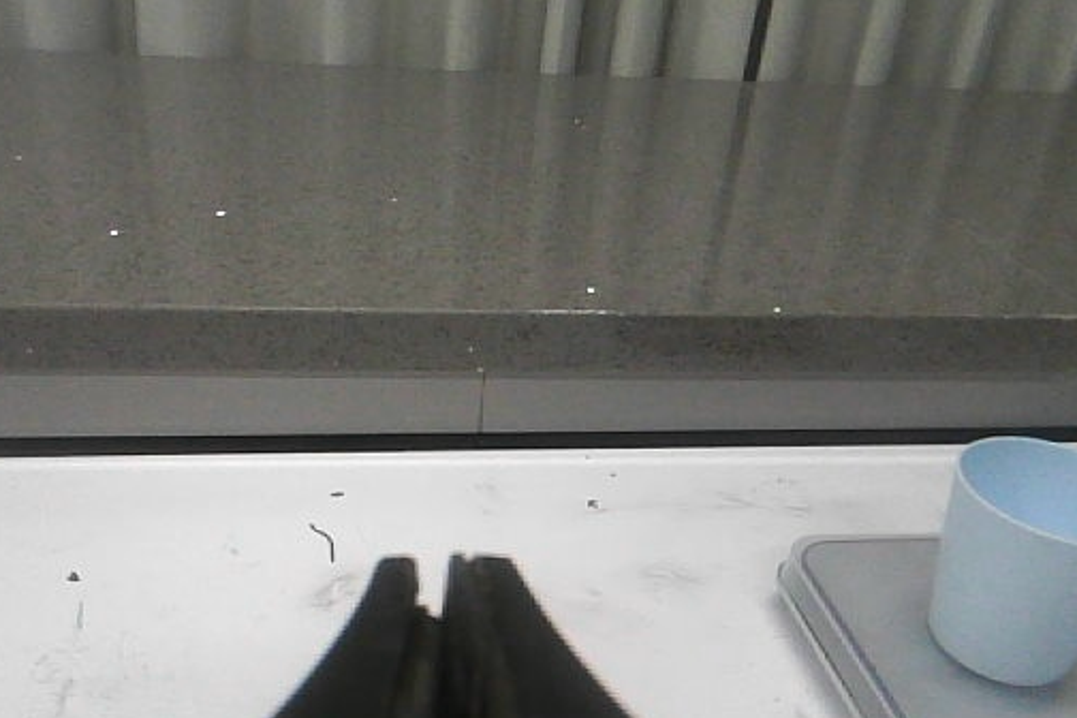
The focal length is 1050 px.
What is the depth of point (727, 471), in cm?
64.0
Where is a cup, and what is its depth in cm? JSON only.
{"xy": [1035, 545], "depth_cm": 39.4}
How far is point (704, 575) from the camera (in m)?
0.549
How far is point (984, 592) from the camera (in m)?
0.421
